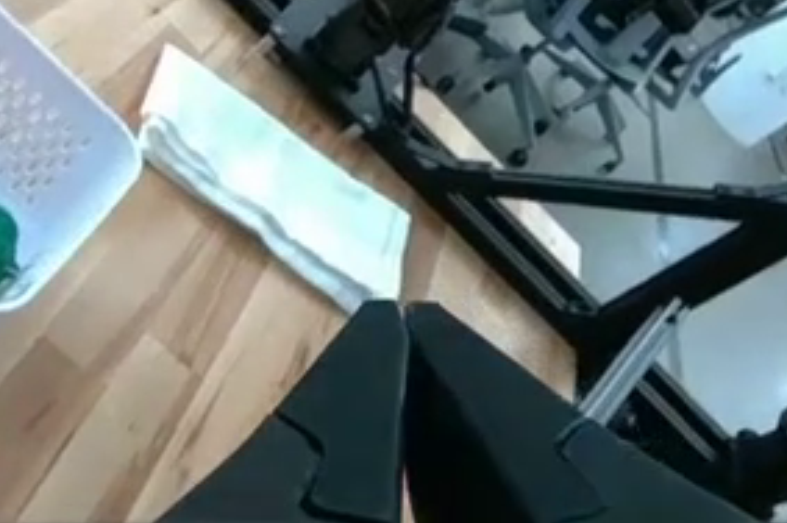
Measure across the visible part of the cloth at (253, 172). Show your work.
True size: about 23.3 cm
Endpoints: (146, 96), (399, 278)
Size in the image = sqrt((399 - 146)^2 + (278 - 96)^2) = 312 px
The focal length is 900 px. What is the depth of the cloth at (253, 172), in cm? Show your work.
Depth = focal length * true size / size in the image = 900 * 23.3 / 312 = 67.2 cm
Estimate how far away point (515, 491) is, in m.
0.064
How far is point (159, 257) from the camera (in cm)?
54.5
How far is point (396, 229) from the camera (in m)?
0.726
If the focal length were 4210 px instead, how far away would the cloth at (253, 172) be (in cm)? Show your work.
Depth = focal length * true size / size in the image = 4210 * 23.3 / 312 = 314.4 cm
